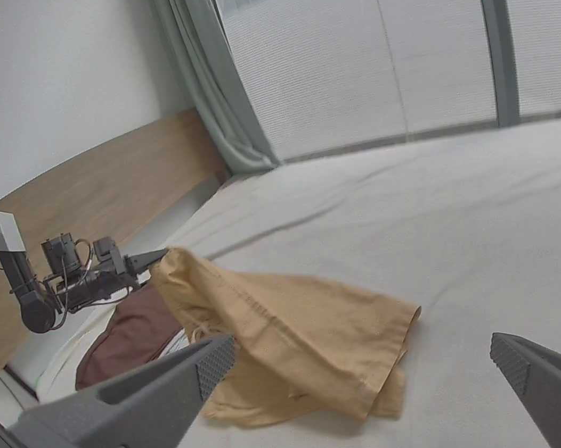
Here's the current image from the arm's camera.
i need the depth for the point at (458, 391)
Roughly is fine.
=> About 30 centimeters from the camera.
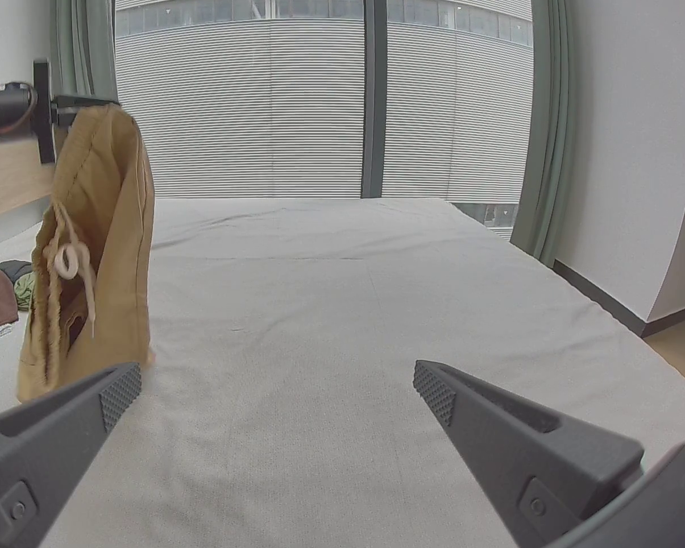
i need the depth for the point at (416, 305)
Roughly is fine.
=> About 64 centimeters from the camera.
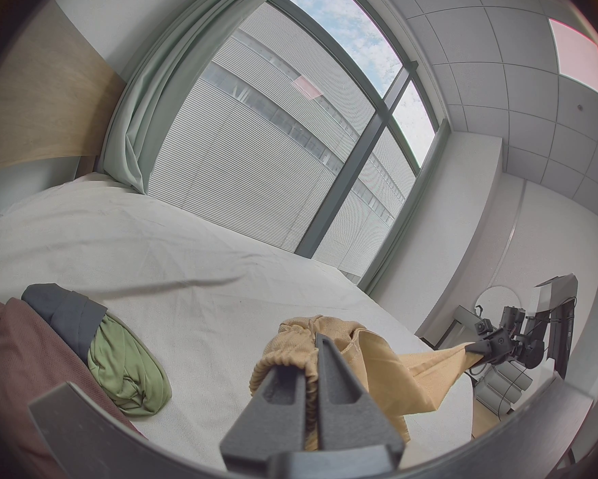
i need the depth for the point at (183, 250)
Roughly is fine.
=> About 55 centimeters from the camera.
